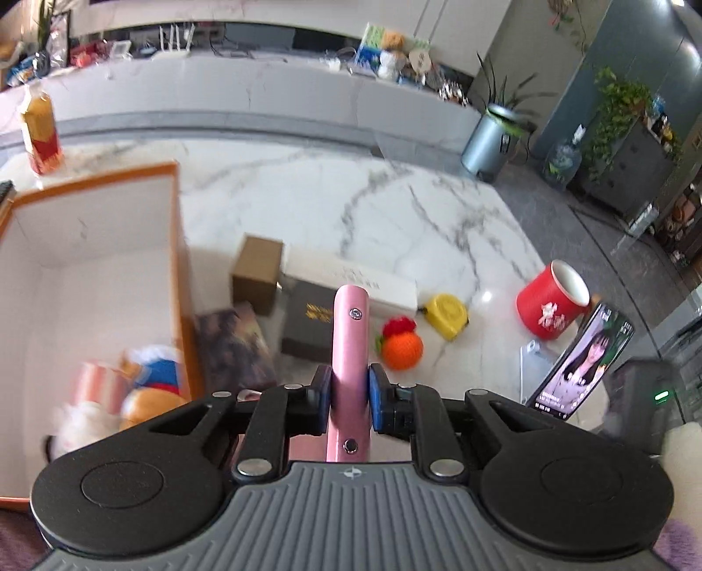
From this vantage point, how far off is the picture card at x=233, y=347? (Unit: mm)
Approximately 275 mm.
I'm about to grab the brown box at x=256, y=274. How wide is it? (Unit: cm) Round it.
Approximately 4 cm.
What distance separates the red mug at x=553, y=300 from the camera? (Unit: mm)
Approximately 375 mm.
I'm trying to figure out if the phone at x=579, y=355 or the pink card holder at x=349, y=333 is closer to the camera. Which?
The pink card holder.
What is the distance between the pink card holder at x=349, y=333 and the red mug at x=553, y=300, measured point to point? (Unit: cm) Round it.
Approximately 35 cm.
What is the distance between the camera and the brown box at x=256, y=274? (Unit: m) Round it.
Approximately 0.29 m.
